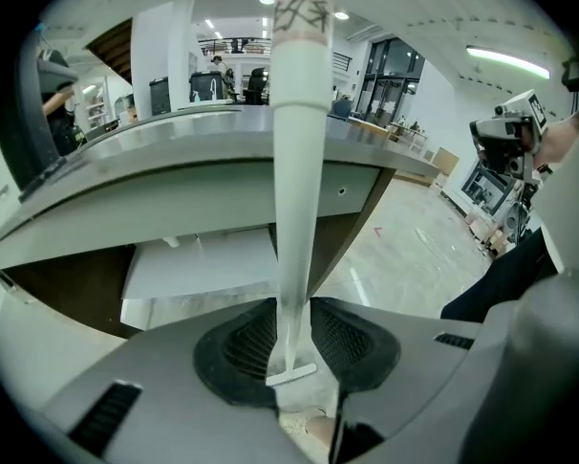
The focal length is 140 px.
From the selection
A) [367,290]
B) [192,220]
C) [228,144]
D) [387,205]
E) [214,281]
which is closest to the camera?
[228,144]

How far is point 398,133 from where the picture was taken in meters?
3.06

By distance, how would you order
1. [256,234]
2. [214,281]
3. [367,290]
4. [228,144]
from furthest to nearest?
1. [367,290]
2. [256,234]
3. [214,281]
4. [228,144]

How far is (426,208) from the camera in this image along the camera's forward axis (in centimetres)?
169.2

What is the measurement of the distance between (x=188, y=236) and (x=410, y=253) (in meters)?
1.63

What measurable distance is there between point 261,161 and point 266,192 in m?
0.02

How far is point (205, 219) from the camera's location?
9.2 cm

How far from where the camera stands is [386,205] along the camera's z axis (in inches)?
60.84

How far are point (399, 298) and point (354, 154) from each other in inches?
43.05

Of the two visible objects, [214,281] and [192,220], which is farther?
[214,281]

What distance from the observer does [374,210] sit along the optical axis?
141.3 centimetres

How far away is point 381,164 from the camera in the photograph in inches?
3.29

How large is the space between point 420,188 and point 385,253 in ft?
8.07

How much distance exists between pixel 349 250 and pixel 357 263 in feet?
0.40

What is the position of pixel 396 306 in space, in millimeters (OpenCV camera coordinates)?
(676, 477, 730)

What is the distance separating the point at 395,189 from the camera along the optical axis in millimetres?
1925

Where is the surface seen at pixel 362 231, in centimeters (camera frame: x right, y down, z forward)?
(63.4, -0.7, 117.4)

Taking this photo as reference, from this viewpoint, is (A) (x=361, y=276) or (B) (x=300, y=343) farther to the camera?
(A) (x=361, y=276)

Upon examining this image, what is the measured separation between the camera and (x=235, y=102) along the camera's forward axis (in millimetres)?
1964

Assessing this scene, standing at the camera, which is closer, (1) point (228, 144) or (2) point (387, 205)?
(1) point (228, 144)

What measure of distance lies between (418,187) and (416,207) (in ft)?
3.58

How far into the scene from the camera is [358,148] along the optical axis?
7.2 cm

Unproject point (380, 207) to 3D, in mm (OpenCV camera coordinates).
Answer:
(1055, -286, 1494)
